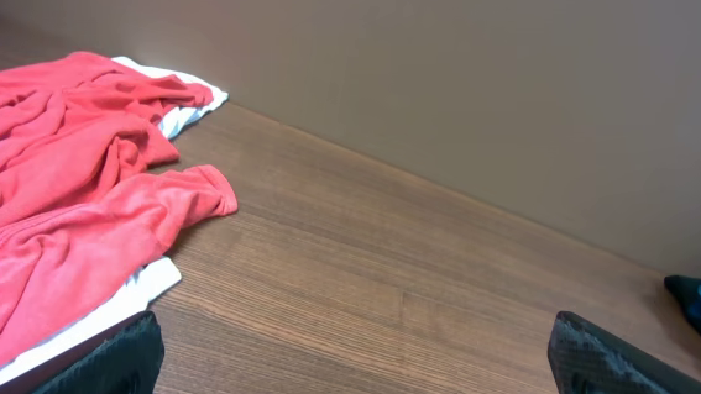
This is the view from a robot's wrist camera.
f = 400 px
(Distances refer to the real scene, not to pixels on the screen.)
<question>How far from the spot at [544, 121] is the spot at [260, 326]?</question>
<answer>Approx. 0.484 metres</answer>
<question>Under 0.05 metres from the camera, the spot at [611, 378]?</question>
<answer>No</answer>
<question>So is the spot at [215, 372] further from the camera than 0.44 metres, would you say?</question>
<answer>No</answer>
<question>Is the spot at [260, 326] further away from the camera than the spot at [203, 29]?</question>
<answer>No</answer>
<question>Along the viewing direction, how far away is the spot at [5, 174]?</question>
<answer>Approx. 0.286 metres</answer>
